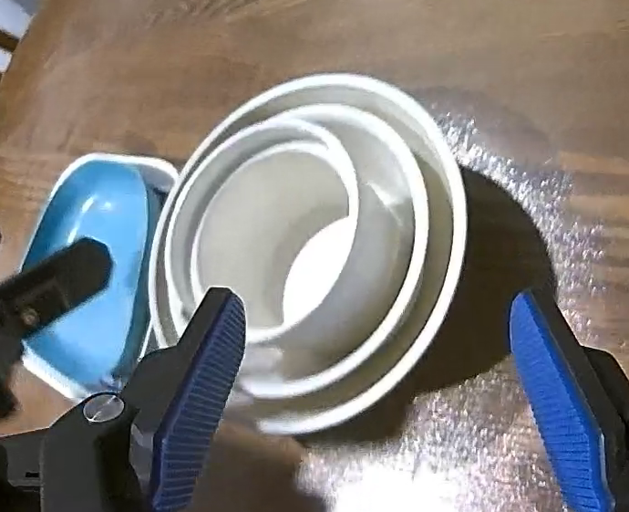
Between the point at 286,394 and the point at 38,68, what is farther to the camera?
the point at 38,68

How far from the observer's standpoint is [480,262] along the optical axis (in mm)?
231

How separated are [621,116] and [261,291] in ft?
0.580

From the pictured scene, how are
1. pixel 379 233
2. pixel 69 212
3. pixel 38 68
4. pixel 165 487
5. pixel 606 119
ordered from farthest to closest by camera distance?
1. pixel 38 68
2. pixel 69 212
3. pixel 606 119
4. pixel 379 233
5. pixel 165 487

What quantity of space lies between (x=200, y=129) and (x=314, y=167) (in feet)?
0.497

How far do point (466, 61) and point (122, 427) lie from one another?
0.240m

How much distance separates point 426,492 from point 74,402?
23.5 cm

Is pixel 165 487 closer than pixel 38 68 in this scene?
Yes

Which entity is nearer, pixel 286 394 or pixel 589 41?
pixel 286 394

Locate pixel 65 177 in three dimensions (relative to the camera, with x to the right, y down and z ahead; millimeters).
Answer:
(-175, -48, 363)

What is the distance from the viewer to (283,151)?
0.222 metres

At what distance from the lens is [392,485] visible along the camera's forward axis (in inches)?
8.79

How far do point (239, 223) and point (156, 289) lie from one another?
0.048m

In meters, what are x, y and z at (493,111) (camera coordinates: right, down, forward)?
(0.083, -0.066, 0.246)

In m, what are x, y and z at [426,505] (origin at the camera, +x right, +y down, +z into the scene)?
(0.042, 0.104, 0.213)

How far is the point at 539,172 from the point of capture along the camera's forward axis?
0.743ft

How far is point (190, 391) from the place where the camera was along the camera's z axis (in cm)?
9.7

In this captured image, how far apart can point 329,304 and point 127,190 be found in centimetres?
20.6

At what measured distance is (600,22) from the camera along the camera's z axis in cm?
22.6

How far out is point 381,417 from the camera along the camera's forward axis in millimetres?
234

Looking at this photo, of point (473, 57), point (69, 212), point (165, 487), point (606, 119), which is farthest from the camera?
point (69, 212)

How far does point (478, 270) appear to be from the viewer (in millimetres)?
230

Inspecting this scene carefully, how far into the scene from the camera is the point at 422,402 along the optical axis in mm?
227
